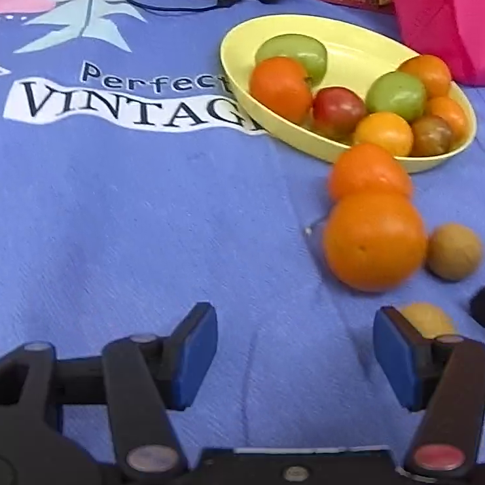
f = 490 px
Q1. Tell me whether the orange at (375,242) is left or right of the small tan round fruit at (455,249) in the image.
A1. Left.

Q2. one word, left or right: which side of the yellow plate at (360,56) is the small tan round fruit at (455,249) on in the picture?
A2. Right.

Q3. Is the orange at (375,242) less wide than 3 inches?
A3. Yes.

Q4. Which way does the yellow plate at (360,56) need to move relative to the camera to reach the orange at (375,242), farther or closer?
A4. Closer.

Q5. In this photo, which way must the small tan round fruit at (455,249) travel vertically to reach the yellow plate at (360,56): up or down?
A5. Up.

